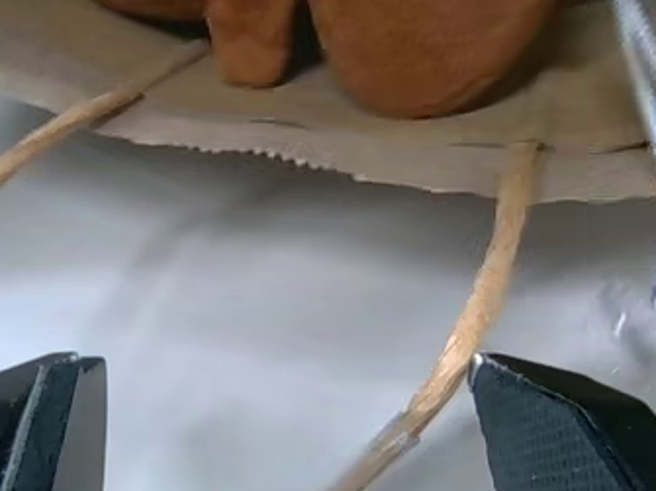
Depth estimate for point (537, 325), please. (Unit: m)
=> approx. 0.145 m
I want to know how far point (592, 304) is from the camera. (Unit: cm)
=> approx. 14.6 cm
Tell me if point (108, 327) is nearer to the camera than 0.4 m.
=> yes
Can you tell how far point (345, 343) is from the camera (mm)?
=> approx. 152 mm
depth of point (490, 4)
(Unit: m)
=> approx. 0.146 m
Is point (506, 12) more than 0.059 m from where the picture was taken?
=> yes
